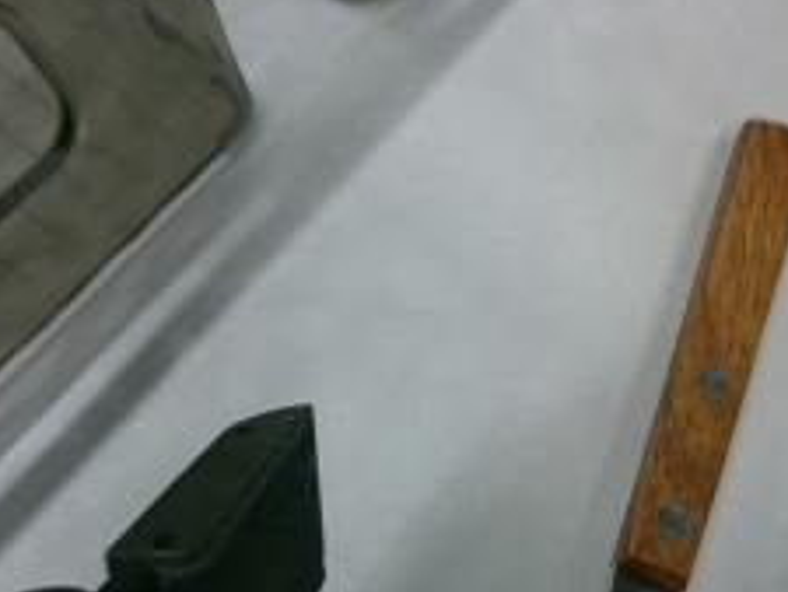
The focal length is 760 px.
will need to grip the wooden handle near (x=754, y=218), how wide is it Roughly 1.4 cm.
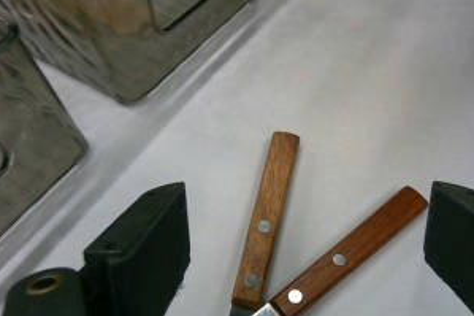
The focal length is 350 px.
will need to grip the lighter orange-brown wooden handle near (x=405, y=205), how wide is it Roughly 1.4 cm.
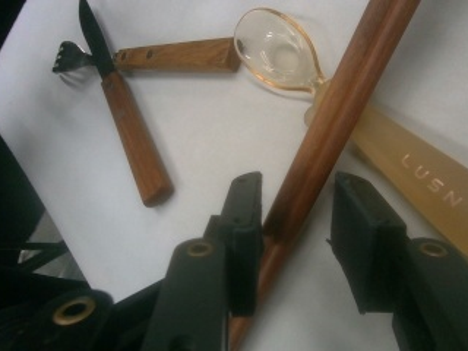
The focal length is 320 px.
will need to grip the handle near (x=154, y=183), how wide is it Roughly 1.4 cm.
